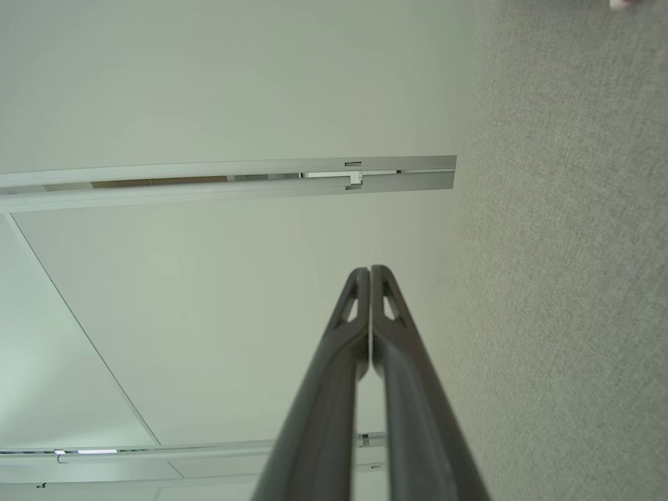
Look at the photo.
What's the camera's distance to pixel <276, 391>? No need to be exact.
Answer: Roughly 107 cm from the viewpoint.
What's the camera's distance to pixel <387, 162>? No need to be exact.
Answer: Roughly 70 cm from the viewpoint.
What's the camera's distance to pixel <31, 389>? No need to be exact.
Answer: Roughly 105 cm from the viewpoint.
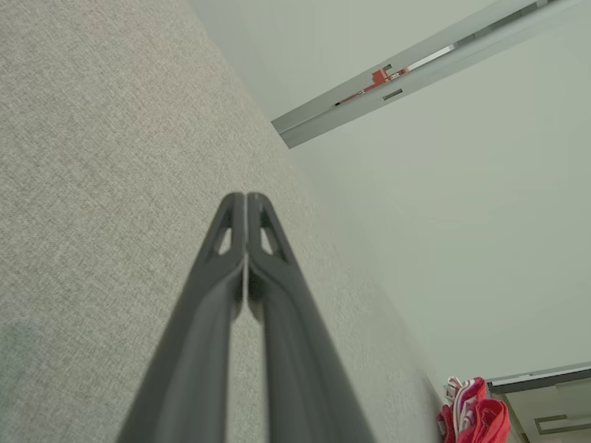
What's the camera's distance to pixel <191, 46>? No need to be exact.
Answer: Roughly 32 cm from the viewpoint.
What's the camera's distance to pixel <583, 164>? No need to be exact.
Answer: Roughly 81 cm from the viewpoint.
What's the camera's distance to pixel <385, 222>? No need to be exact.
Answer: Roughly 92 cm from the viewpoint.
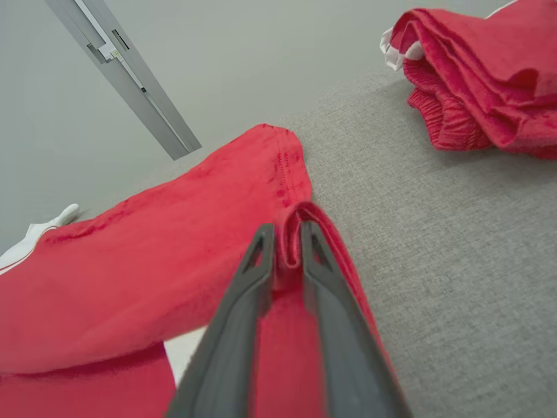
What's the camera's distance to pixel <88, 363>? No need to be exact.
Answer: Roughly 15 cm from the viewpoint.
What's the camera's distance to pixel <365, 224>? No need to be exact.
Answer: Roughly 16 cm from the viewpoint.
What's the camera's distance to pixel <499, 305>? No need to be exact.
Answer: Roughly 11 cm from the viewpoint.
